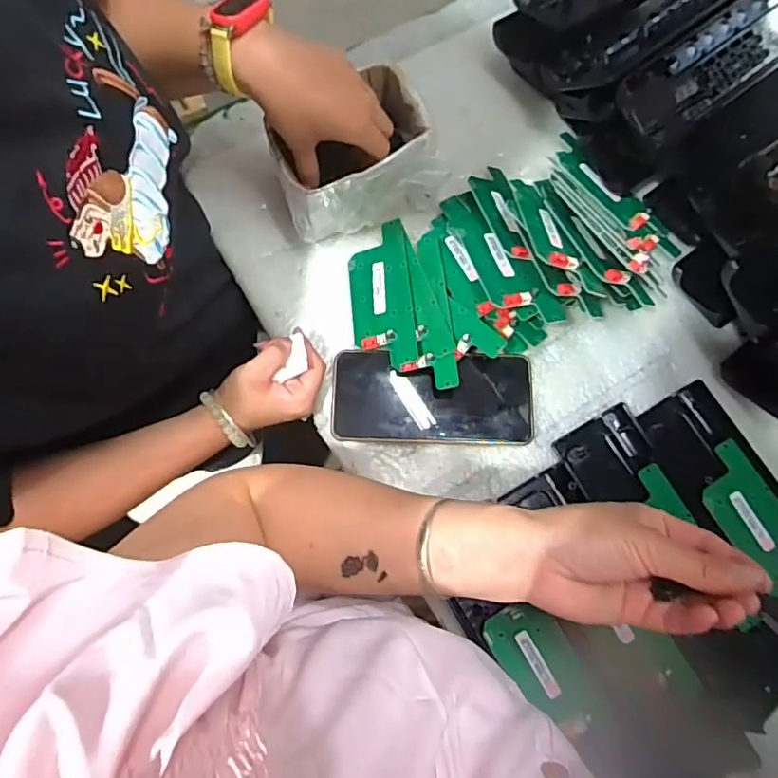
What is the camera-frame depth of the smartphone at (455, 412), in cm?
46.5
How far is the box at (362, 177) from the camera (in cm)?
48.6
